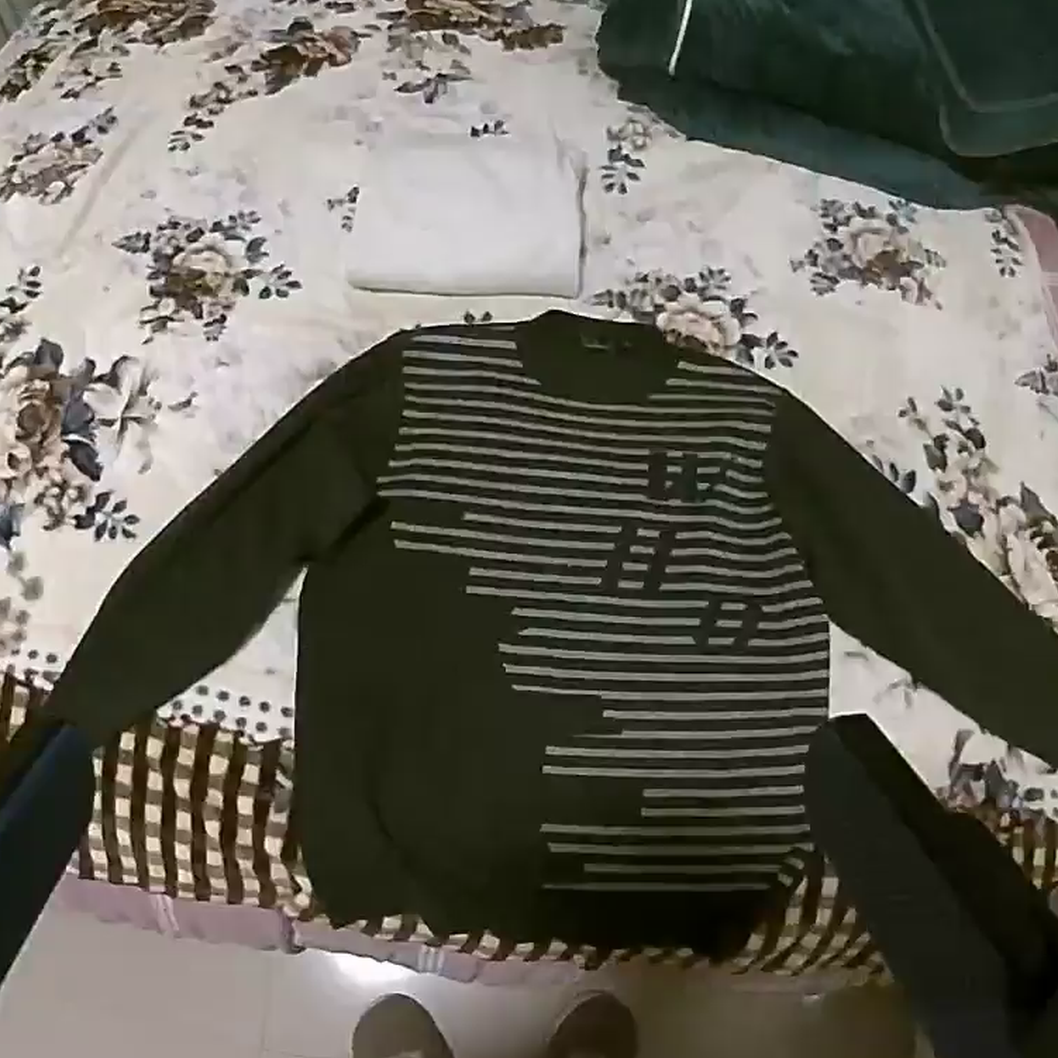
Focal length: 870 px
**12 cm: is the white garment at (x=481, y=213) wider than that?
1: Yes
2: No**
1

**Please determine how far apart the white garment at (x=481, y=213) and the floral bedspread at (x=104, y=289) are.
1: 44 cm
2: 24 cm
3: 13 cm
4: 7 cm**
1

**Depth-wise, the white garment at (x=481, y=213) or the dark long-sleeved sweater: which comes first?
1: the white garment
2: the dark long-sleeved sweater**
2

